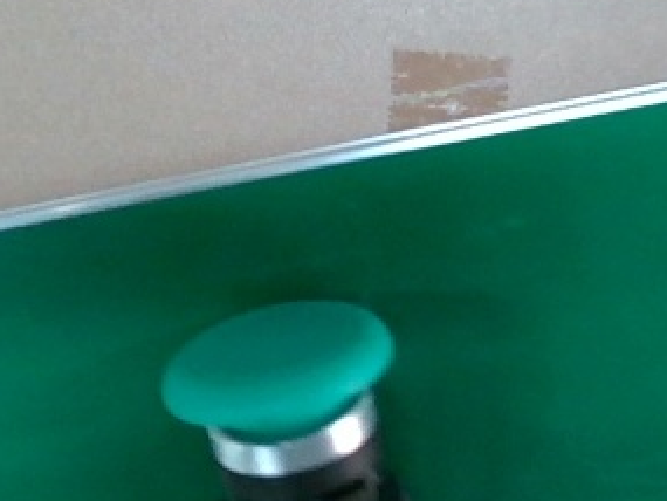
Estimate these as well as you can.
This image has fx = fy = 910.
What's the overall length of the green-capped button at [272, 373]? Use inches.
I'd put the green-capped button at [272, 373] at 1.6 inches.
